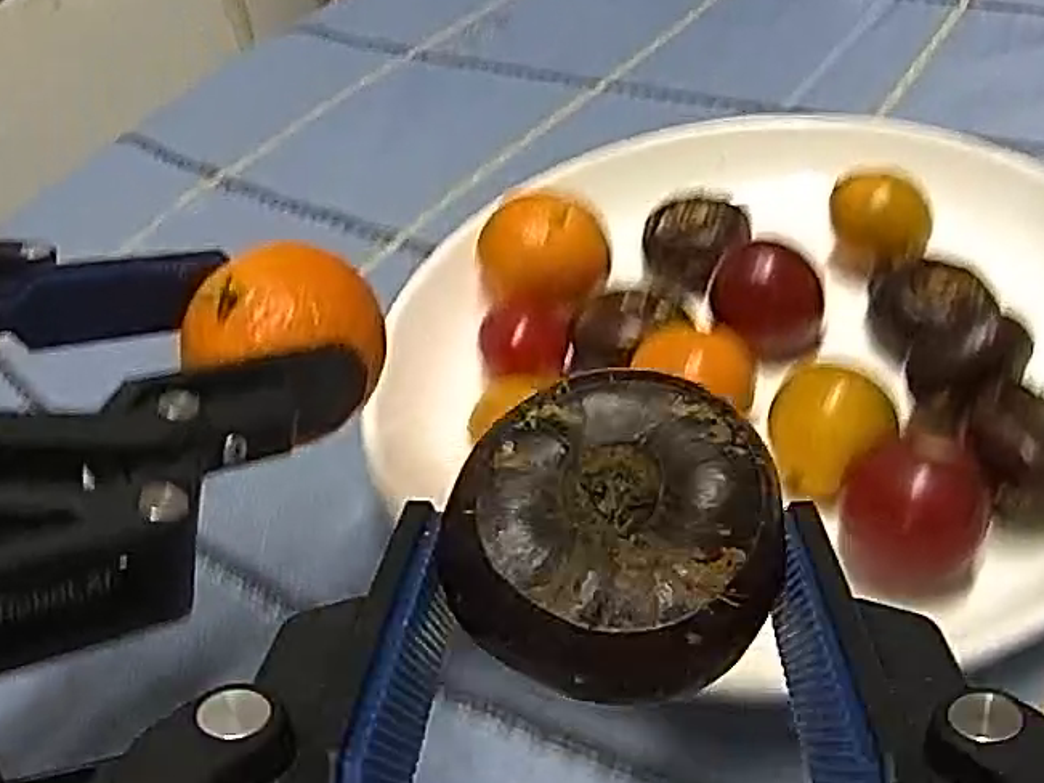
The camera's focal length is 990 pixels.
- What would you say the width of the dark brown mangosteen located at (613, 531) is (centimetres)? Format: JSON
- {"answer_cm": 3.9}
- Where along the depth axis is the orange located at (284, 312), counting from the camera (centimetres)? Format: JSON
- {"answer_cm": 18.6}
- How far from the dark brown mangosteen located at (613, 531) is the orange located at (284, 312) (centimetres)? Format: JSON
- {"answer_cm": 10.1}
